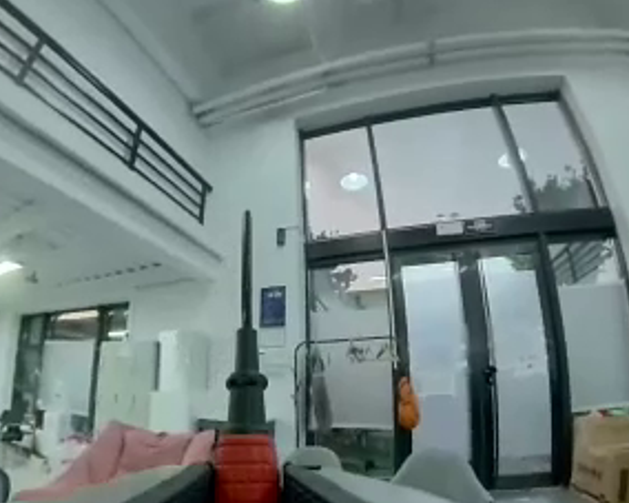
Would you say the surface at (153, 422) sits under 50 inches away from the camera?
Nope
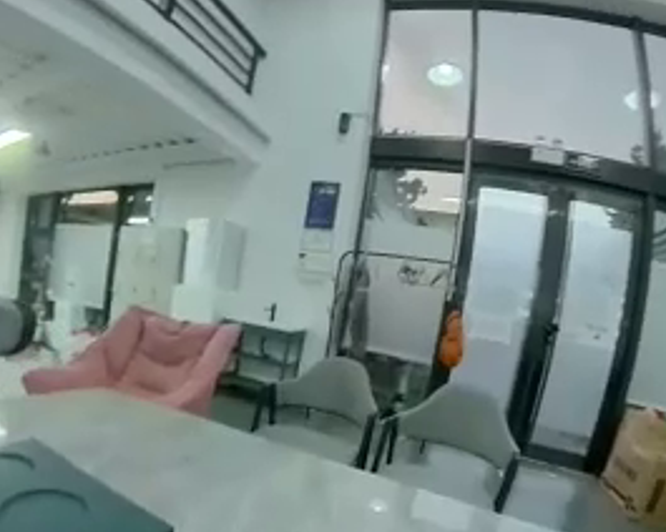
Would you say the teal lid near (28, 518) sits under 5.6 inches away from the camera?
Nope
